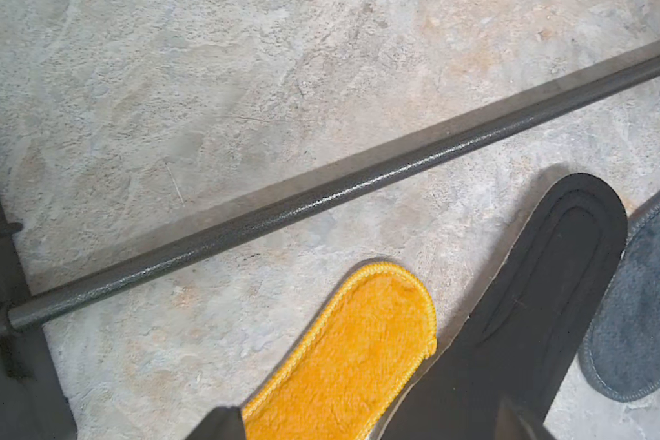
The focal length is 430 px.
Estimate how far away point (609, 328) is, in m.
0.267
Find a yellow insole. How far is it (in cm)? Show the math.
Location: (309, 420)
Edge pixels: (273, 374), (365, 438)
Size in pixels = √((365 − 273)² + (438 − 374)²) = 112 px
Actual size ≈ 5.7 cm
Depth = focal length × actual size ÷ size in pixels = 430 × 5.7 ÷ 112 = 21.9 cm
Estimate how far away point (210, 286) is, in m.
0.226
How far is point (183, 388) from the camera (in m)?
0.218
